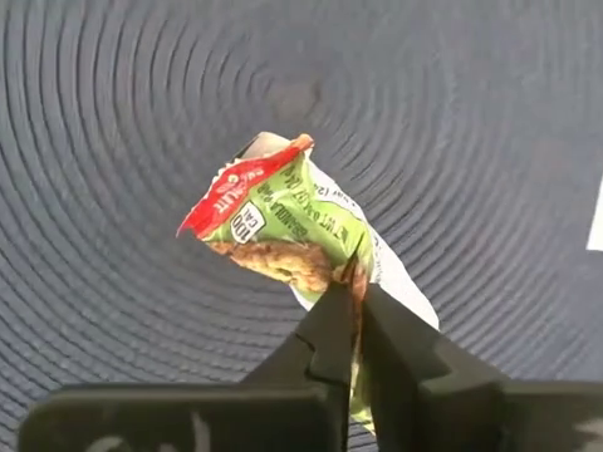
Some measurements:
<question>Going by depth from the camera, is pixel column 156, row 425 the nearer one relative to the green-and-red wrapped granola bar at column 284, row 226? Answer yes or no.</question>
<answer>yes</answer>
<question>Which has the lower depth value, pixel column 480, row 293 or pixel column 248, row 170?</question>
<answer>pixel column 248, row 170</answer>
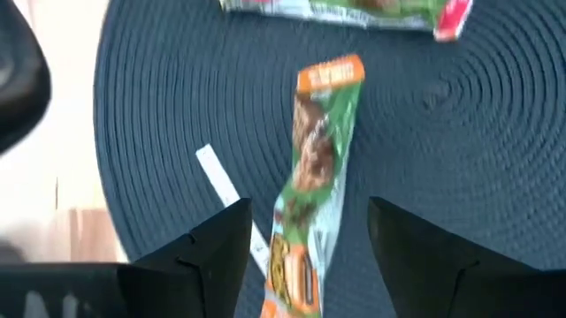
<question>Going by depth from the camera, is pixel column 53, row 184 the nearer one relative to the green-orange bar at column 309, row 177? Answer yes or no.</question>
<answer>no</answer>
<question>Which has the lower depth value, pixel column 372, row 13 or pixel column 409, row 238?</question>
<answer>pixel column 409, row 238</answer>
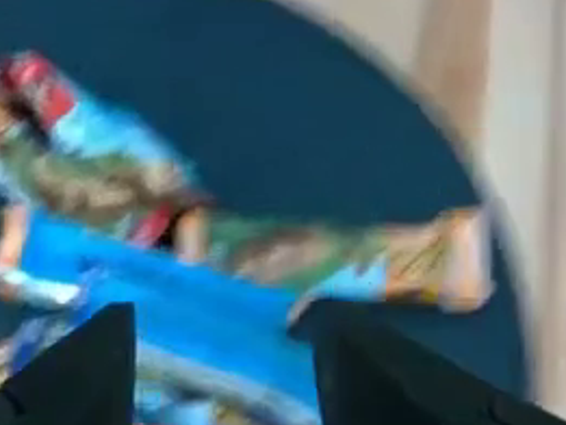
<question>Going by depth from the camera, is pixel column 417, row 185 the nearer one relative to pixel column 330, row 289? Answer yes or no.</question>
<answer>no</answer>
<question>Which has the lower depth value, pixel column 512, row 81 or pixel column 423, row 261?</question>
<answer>pixel column 423, row 261</answer>
